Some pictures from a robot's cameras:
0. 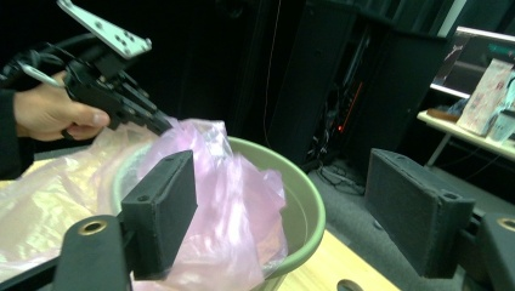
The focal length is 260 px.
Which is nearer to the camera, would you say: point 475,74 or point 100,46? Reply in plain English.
Looks like point 100,46.
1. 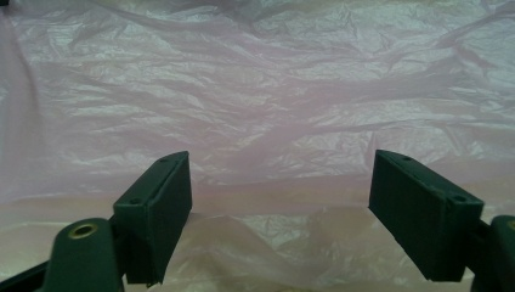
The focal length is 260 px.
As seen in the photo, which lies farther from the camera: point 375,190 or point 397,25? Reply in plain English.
Point 397,25 is the farther one.
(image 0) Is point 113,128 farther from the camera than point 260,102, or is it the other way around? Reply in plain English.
Point 260,102.
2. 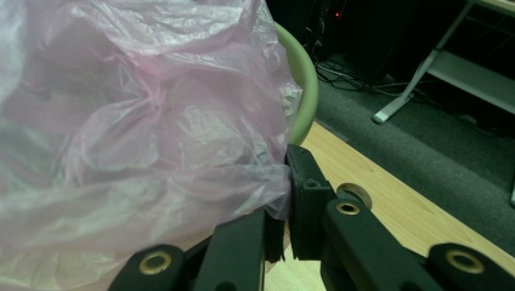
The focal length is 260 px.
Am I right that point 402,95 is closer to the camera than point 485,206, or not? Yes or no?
no
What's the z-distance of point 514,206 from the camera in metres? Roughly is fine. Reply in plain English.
Roughly 1.3m from the viewpoint.
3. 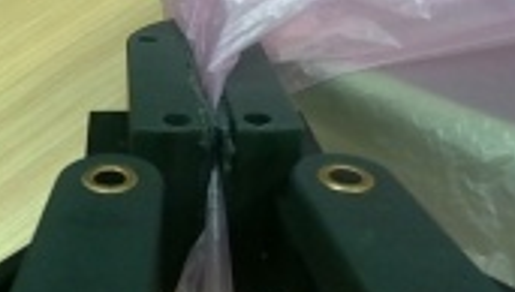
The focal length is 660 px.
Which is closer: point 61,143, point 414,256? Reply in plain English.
Point 414,256 is the nearer one.
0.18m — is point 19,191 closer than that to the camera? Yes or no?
no
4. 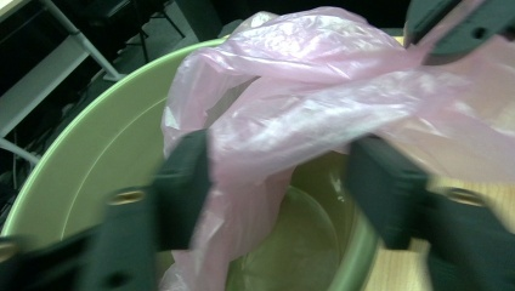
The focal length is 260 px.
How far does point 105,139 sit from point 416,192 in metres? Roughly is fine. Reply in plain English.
Around 0.2m, point to point.
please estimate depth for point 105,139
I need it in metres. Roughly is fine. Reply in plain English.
Roughly 0.2m from the viewpoint.
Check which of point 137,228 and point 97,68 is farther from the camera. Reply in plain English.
I think point 97,68.
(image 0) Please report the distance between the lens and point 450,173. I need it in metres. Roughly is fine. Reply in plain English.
It's 1.7m away.
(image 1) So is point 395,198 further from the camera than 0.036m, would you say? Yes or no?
yes
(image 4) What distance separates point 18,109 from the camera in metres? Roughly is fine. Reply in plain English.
About 1.5m.
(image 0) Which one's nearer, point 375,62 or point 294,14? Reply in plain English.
It looks like point 294,14 is nearer.
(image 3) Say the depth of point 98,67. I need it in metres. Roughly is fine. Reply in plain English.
That's 0.4m.
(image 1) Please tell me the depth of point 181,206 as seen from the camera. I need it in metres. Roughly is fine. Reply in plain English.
It's 0.1m away.
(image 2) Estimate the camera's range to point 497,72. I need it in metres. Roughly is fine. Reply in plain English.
Close to 1.5m.
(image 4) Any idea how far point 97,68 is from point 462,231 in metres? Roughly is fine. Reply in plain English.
2.3m
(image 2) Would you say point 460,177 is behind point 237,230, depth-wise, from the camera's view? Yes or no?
yes
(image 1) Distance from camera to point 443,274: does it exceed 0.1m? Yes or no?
no
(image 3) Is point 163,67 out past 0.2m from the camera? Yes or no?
no
